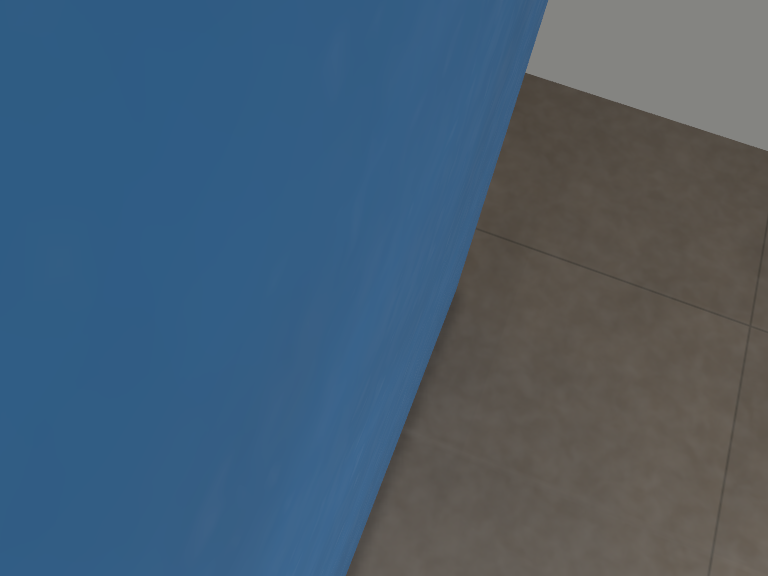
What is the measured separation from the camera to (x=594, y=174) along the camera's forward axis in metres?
2.01

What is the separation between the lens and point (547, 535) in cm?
156.7

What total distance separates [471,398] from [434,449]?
15.8 cm

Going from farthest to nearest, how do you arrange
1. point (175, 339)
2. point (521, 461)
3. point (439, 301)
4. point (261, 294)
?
1. point (521, 461)
2. point (439, 301)
3. point (261, 294)
4. point (175, 339)

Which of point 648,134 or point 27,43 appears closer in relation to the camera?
point 27,43

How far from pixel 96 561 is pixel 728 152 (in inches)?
89.33

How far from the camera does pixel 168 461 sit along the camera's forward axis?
0.14 m

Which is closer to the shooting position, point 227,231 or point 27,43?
point 27,43

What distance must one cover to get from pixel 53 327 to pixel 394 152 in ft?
0.61

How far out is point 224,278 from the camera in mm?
131

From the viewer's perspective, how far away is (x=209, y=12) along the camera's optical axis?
0.297 ft

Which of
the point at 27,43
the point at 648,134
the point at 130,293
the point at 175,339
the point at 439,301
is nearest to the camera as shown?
the point at 27,43

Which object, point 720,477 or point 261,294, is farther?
point 720,477

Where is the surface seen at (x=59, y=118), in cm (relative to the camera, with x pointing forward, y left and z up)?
(7.0, 3.3, 1.7)

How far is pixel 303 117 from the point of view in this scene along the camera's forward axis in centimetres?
14.2

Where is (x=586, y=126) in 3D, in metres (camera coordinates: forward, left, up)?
(2.086, -0.609, 0.485)

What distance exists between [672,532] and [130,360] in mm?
1721

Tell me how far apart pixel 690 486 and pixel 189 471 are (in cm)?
171.5

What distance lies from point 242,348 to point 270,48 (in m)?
0.07

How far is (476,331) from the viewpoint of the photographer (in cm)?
177.7

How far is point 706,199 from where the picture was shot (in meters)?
1.99

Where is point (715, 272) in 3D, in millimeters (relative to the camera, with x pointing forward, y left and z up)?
(1885, -901, 42)

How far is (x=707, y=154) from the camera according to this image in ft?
6.76
